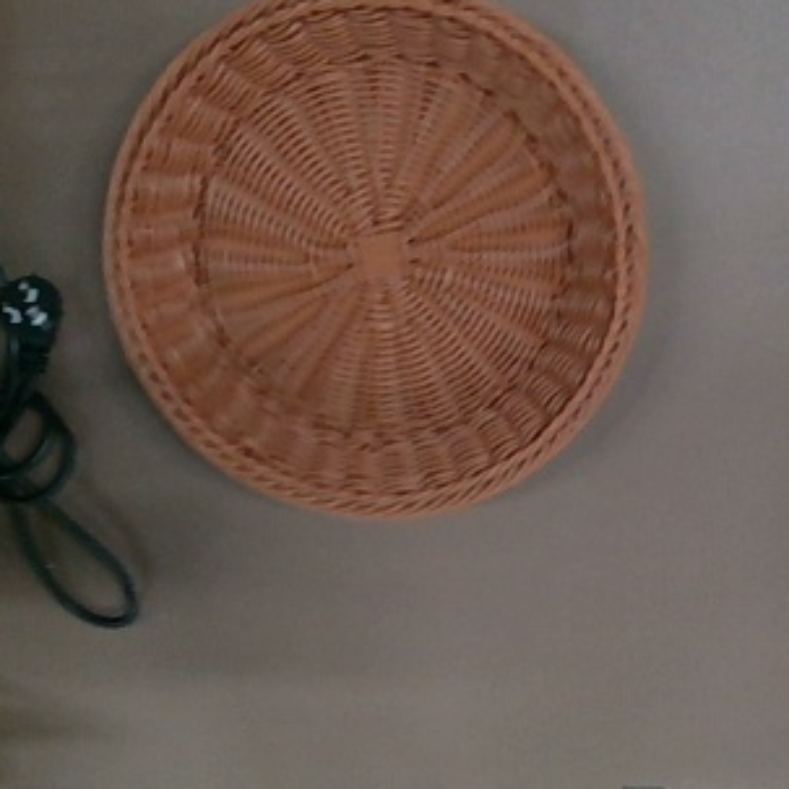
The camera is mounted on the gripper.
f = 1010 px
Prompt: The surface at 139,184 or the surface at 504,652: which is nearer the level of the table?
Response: surface at 504,652

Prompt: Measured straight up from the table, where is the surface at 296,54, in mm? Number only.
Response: 19

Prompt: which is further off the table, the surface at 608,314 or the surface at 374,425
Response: surface at 608,314

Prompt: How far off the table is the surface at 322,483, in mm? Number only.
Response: 46

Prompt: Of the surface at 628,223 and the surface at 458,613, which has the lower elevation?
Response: surface at 458,613

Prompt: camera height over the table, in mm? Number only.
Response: 604

